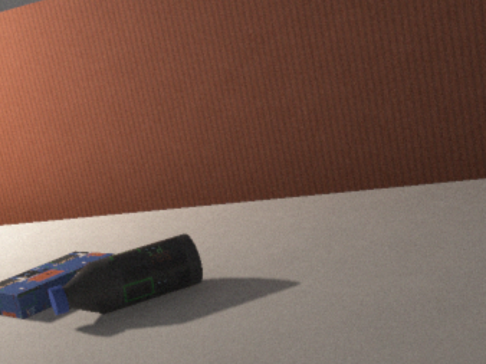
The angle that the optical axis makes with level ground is 10°.
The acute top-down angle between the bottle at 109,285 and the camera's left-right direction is 25°.
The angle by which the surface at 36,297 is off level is 89°.
